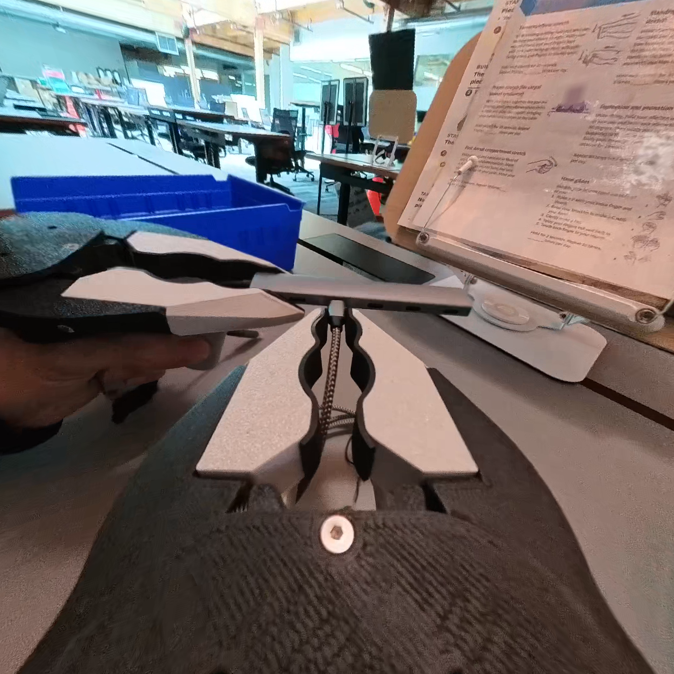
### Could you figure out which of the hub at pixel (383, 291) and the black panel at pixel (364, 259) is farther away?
The black panel

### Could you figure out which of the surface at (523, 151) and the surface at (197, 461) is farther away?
The surface at (523, 151)

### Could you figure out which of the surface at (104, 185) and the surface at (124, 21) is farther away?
The surface at (124, 21)

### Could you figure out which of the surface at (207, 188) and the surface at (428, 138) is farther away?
The surface at (207, 188)

